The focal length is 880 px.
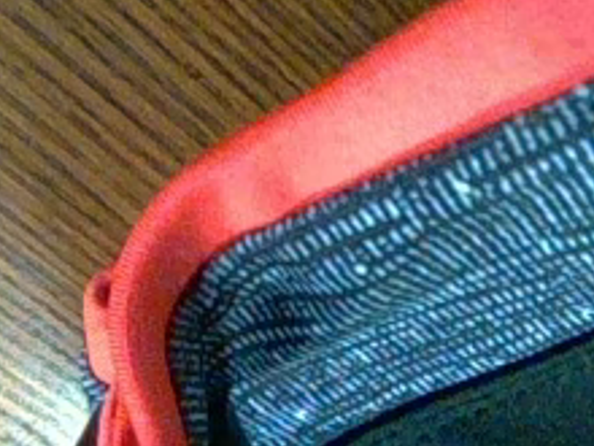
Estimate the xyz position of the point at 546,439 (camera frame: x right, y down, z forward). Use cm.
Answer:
(2.7, 2.3, 10.3)

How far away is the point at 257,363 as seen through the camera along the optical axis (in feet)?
0.31

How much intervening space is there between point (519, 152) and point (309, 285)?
2.4 cm

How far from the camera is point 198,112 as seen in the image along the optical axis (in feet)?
0.28

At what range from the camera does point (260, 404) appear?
0.317 feet

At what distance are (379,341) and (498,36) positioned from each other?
0.112ft

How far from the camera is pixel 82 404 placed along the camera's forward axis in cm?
10.1

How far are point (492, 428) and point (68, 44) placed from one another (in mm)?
62

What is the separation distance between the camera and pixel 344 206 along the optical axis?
0.09m

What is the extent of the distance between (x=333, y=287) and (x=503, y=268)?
1.7 centimetres

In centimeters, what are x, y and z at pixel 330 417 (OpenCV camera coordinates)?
(0.3, 2.1, 10.0)

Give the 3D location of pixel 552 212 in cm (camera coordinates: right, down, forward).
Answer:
(2.4, -0.1, 8.9)

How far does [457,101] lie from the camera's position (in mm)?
81

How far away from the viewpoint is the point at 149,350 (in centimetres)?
8.3

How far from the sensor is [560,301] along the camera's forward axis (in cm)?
9.7

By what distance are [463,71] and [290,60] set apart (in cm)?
1.6

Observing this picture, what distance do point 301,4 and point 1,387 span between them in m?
0.05

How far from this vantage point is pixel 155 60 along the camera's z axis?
8.2cm
